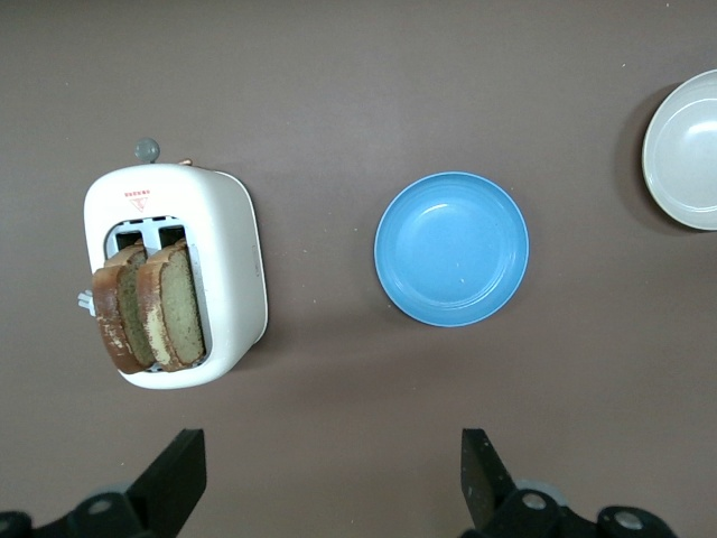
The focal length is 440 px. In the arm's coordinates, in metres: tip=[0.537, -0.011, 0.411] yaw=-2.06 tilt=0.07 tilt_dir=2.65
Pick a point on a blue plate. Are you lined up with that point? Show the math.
Blue plate: at (452, 235)
Spot straight below the gripper: (354, 269)
Gap right in the picture ≈ 0.128 m
Gap up in the picture ≈ 0.043 m
Picture right, in the arm's axes = (cos(yaw), sin(yaw)) = (cos(-2.06), sin(-2.06)) = (-0.470, -0.883)
Picture up, in the arm's axes = (-sin(yaw), cos(yaw)) = (0.883, -0.470)
Move = gap right * picture right + gap up * picture up = 0.128 * (-0.470, -0.883) + 0.043 * (0.883, -0.470) = (-0.022, -0.133) m
Goal = tip + move = (0.537, -0.011) + (-0.022, -0.133) = (0.515, -0.144) m
Distance to move = sqrt((-0.022)^2 + (-0.133)^2) = 0.135 m
Lined up (within 0.02 m)? 0.135 >= 0.02, so no
